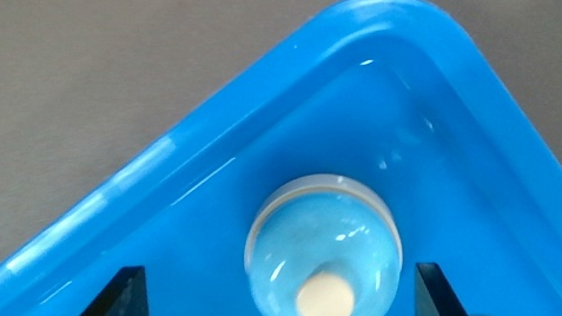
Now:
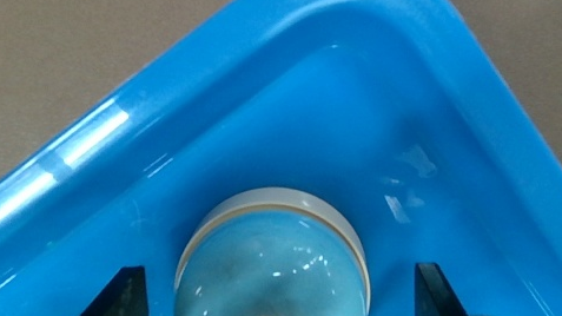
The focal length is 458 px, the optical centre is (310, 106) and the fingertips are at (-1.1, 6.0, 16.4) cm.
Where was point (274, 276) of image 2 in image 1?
[327, 242]
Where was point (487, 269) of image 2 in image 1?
[494, 236]
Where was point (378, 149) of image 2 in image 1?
[401, 135]
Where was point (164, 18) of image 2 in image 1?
[233, 40]
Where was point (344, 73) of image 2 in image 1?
[374, 81]
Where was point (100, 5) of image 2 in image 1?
[182, 30]
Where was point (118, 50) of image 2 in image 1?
[197, 66]
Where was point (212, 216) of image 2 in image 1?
[273, 198]
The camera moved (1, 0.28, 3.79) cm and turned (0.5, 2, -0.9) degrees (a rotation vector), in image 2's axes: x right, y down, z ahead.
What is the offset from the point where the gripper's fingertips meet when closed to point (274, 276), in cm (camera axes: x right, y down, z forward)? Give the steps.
Same point in image 1: (327, 242)
Lens distortion: small
With the camera's turn undone = (327, 242) rotated by (-0.5, -2, 0.9) degrees = (309, 246)
Disparity in x = 309 - 274 = 35 px
Pixels from centre = 309 - 310 = -1 px
Depth = (focal length * move right - pixels from centre * move ahead) / disparity = (458 * 1 - (-1) * 3.79) / 35 = (458 - (-3.79)) / 35 = 461.79 / 35 = 13.2 cm
Right of the camera = (x - centre x) * depth / focal length = (274 - 310) * 13.2 / 458 = -1.0 cm
Down from the camera = (y - centre y) * depth / focal length = (276 - 106) * 13.2 / 458 = 4.9 cm
Offset = (right, down, depth) - fingertips = (-1.0, 4.9, 13.2) - (-1.1, 6.0, 16.4) = (0.1, -1.1, -3.2) cm
Would the fingertips close on that exact spot? maybe
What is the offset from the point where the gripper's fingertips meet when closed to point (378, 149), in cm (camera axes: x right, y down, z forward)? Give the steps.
Same point in image 1: (401, 135)
Lens distortion: small
With the camera's turn undone = (401, 135) rotated by (-0.5, -2, 0.9) degrees = (384, 140)
Disparity in y = 140 - 149 = -9 px, too small to triangulate
Depth ≈ 15.3 cm
Right of the camera = (x - centre x) * depth / focal length = (378 - 310) * 15.3 / 458 = 2.3 cm
Down from the camera = (y - centre y) * depth / focal length = (149 - 106) * 15.3 / 458 = 1.4 cm
Offset = (right, down, depth) - fingertips = (2.3, 1.4, 15.3) - (-1.1, 6.0, 16.4) = (3.4, -4.6, -1.1) cm
Would the fingertips close on that exact spot? no
